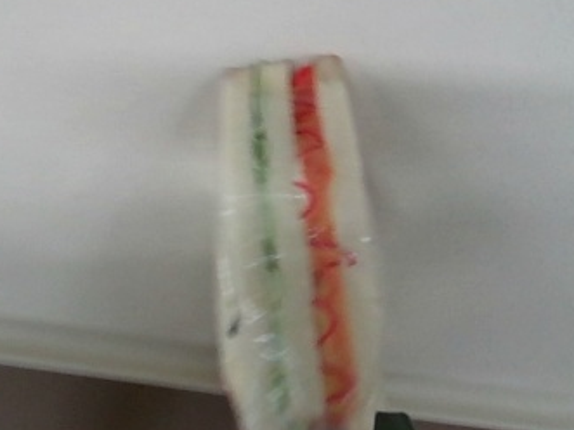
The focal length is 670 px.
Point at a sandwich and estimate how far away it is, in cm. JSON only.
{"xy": [295, 266], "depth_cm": 22.0}
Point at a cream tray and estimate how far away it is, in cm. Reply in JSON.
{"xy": [18, 40], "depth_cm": 27.1}
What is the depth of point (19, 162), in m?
0.292
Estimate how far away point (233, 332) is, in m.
0.221
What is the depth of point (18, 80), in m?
0.278
